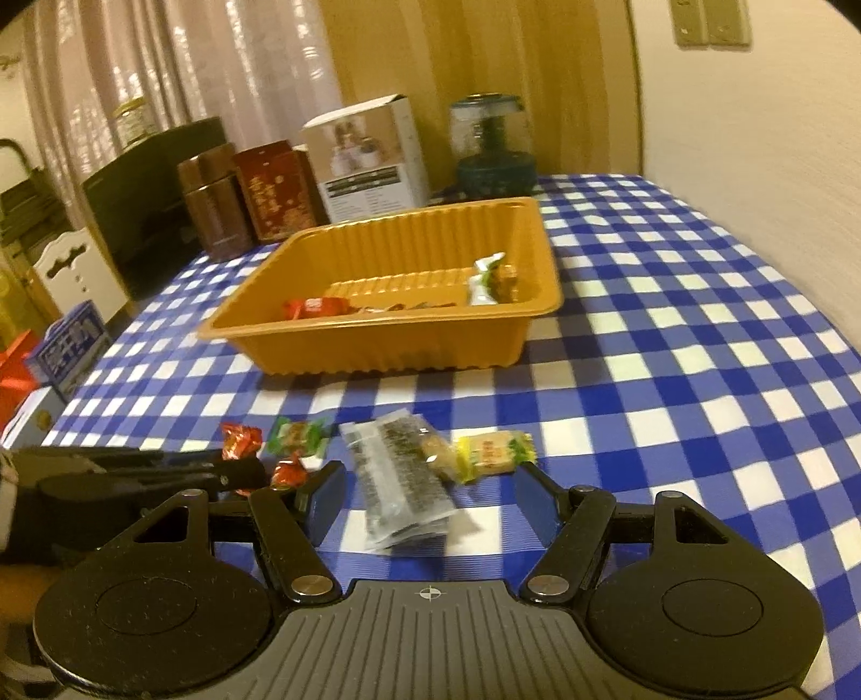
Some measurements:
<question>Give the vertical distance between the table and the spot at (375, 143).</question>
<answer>Roughly 12.4 centimeters.</answer>
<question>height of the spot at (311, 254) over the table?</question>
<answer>Roughly 3.5 centimeters.</answer>
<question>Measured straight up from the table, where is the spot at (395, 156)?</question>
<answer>Roughly 9.9 centimeters.</answer>
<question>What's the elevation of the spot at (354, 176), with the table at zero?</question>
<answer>Roughly 8.2 centimeters.</answer>
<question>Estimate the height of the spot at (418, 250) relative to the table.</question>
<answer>Roughly 2.1 centimeters.</answer>
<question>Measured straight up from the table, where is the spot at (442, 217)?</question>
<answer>Roughly 5.3 centimeters.</answer>
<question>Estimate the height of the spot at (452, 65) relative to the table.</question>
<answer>Roughly 21.9 centimeters.</answer>
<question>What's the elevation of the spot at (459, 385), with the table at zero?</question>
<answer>Roughly 0.0 centimeters.</answer>
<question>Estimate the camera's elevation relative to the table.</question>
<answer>Roughly 18.6 centimeters.</answer>
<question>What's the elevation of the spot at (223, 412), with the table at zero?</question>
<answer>Roughly 0.0 centimeters.</answer>
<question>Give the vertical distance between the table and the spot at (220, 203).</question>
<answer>Roughly 9.9 centimeters.</answer>
